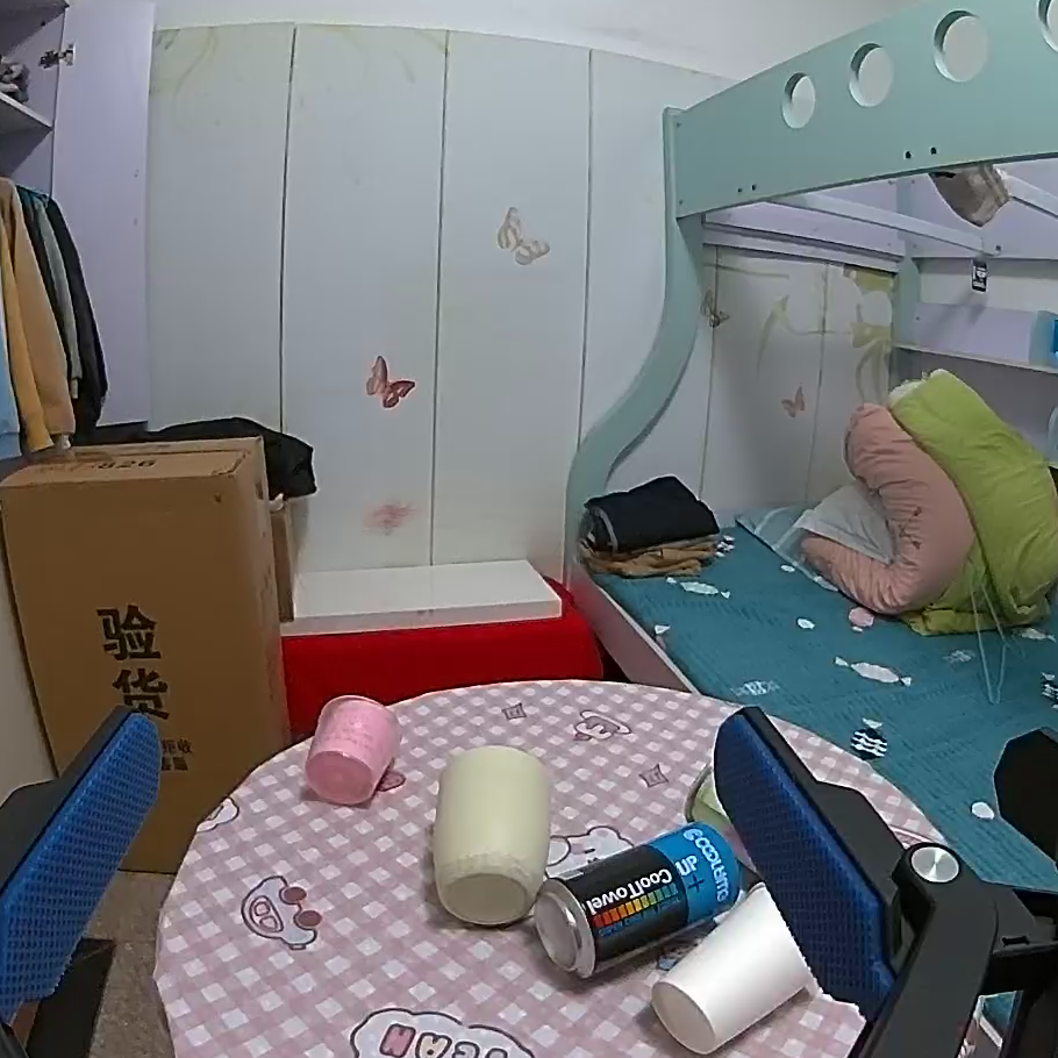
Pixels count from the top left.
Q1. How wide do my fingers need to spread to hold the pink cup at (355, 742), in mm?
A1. 60 millimetres

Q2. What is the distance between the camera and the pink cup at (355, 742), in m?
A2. 0.515 metres

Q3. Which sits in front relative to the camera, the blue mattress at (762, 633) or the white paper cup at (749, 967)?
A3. The white paper cup

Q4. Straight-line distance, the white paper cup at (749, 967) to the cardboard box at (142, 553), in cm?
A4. 104.1 centimetres

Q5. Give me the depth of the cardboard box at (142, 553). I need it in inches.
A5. 42.9 inches

